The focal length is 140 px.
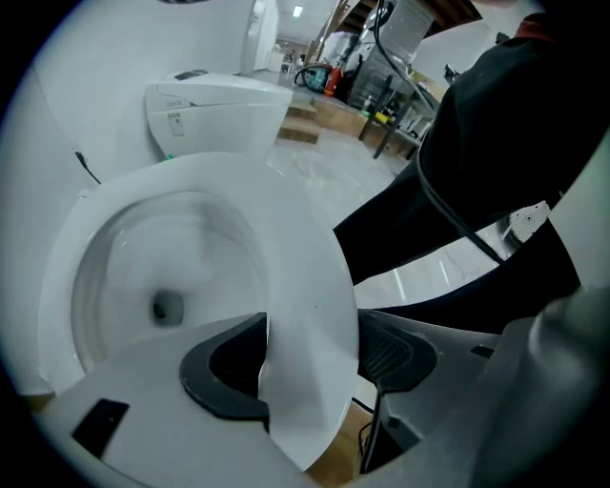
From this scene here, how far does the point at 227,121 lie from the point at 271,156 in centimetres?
47.0

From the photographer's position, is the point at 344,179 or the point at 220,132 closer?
the point at 220,132

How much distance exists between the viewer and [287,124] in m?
0.96

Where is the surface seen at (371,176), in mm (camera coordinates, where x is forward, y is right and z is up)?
(1115, 539, 565)

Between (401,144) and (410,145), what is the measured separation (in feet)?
0.56

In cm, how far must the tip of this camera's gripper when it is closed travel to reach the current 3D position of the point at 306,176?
87.6

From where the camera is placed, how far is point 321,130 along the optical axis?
4.370ft

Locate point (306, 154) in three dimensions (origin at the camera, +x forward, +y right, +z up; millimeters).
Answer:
(984, -14, 660)

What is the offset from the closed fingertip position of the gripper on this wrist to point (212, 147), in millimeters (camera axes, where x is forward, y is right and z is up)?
(368, -417, 460)

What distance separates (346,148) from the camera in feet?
4.13

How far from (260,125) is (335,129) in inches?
53.11

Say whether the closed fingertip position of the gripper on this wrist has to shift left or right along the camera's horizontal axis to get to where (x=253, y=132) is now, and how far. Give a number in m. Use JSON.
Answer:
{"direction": "left", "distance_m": 0.240}

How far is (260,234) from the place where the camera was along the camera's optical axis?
0.304 feet

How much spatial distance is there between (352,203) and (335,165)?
15.67 inches

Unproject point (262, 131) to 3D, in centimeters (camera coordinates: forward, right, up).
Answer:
(51.5, -19.8, 48.3)

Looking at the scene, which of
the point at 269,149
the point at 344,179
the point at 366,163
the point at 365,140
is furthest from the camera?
the point at 365,140

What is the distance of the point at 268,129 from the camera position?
1.727 feet

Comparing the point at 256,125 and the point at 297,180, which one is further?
the point at 297,180

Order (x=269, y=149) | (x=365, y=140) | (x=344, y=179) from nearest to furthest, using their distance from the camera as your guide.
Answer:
(x=269, y=149)
(x=344, y=179)
(x=365, y=140)

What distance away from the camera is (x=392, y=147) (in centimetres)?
158.7

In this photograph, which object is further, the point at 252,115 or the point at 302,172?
the point at 302,172

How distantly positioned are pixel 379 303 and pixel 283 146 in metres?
1.21

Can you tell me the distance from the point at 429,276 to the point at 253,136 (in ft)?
4.31

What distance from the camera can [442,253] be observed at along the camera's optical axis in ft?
3.28

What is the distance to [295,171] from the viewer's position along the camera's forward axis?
85.2cm

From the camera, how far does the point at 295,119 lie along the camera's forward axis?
1.06 m
